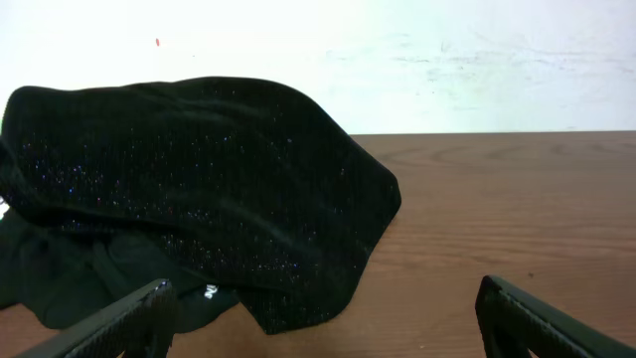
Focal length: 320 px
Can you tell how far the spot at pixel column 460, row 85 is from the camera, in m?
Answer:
Roughly 0.603 meters.
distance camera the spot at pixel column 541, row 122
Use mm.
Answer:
Looks like 661 millimeters.
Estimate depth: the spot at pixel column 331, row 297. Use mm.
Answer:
Around 284 millimeters.
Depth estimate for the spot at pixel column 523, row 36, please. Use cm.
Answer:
56.9 centimeters.
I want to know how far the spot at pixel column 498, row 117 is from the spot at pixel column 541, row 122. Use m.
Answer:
Estimated: 0.100 meters.
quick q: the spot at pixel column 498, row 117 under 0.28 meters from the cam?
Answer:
no
